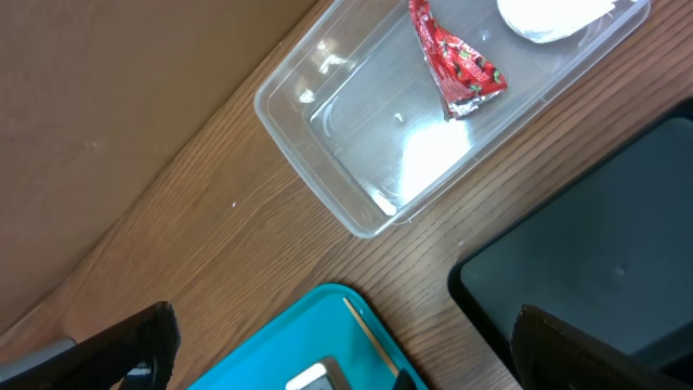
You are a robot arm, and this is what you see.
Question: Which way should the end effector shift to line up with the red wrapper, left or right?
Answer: Right.

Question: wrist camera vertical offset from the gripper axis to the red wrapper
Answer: Up 1.1 in.

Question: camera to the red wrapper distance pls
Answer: 14.1 in.

